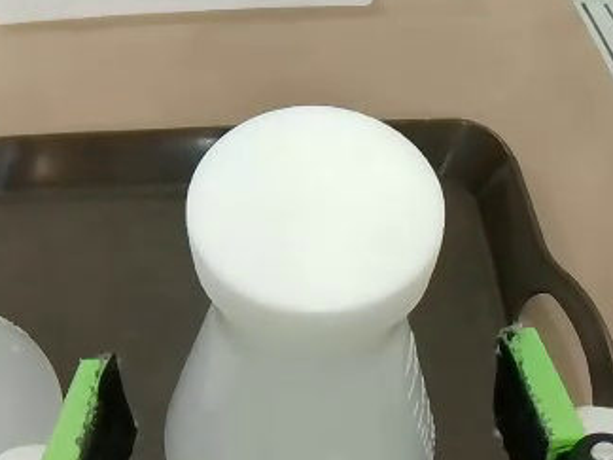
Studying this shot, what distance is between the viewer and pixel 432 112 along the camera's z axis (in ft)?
1.298

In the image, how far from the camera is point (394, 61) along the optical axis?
1.376ft

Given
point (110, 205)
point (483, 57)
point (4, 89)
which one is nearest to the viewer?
point (110, 205)

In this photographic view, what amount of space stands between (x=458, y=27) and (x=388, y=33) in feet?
0.168

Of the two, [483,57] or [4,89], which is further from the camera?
[483,57]

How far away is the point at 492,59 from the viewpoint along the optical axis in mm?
428

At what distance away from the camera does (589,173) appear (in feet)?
1.232

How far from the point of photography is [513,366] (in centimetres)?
13.5

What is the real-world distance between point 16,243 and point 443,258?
8.43 inches

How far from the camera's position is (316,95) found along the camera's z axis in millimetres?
398

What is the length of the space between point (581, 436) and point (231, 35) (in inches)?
14.57

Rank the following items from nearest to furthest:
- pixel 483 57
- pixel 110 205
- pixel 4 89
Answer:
pixel 110 205 < pixel 4 89 < pixel 483 57

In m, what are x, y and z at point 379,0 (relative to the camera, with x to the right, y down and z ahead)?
(0.052, -0.159, 0.457)

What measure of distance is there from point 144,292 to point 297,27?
0.214 m

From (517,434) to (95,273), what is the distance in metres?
0.237

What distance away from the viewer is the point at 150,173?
0.347 m

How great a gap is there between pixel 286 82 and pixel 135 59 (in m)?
0.097

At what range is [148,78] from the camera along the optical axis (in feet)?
1.311

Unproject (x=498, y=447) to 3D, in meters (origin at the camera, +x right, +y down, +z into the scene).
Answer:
(0.083, 0.095, 0.280)

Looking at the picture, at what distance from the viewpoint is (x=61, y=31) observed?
0.423m

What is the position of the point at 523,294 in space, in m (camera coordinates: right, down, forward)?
(0.104, 0.032, 0.319)
